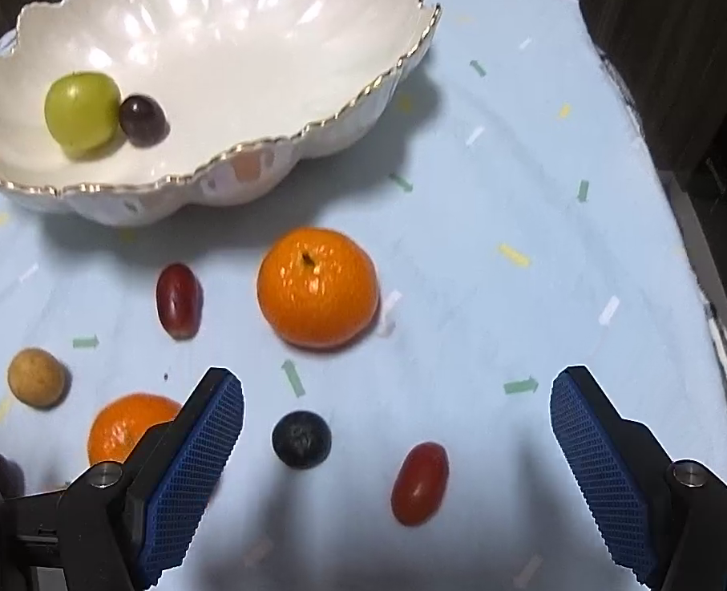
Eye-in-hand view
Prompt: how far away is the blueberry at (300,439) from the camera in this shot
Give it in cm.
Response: ~17.1 cm

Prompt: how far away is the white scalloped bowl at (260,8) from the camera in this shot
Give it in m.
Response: ~0.309 m

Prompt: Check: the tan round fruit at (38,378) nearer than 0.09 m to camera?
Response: No

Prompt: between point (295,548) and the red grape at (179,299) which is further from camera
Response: The red grape at (179,299)

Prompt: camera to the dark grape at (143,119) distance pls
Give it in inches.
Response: ~9.5 in

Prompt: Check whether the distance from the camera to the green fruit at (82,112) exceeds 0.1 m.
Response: Yes

